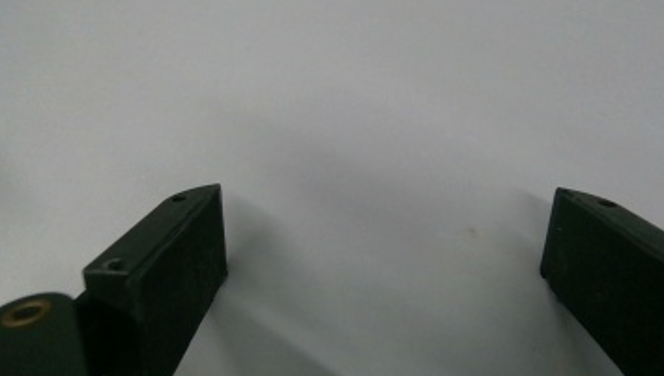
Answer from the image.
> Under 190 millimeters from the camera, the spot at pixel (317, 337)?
yep
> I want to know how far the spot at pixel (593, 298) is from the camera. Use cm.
7.4 centimeters from the camera.
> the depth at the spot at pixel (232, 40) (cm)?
About 14.3 centimeters.
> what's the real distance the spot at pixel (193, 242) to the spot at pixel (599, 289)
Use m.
They're about 0.074 meters apart.
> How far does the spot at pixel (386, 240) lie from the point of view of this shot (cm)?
About 10.7 centimeters.
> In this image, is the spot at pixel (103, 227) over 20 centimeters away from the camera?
nope
